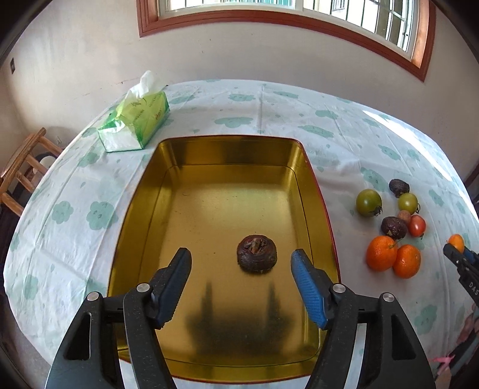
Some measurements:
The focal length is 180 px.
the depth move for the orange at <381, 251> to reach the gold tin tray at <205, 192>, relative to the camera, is farther
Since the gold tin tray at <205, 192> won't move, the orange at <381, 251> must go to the left in the image to meet it.
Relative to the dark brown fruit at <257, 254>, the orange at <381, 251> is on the right in the image.
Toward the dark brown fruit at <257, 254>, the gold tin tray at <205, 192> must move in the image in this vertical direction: down.
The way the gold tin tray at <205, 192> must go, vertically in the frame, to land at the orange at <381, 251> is down.
